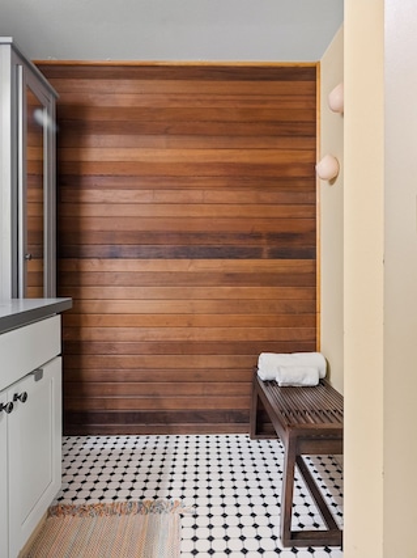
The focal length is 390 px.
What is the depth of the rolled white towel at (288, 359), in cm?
212.3
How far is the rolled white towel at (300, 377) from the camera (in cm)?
199.2
